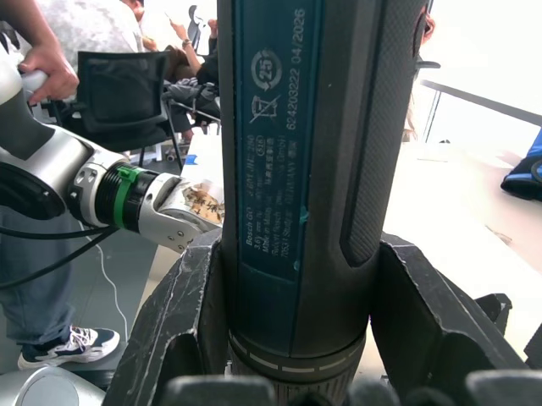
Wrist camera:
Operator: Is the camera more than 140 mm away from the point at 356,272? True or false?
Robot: false
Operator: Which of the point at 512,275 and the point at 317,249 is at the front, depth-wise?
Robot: the point at 317,249
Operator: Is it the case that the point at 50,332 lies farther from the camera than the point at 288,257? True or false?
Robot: true
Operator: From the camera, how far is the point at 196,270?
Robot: 69 mm
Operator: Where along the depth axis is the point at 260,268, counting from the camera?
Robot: 68 mm
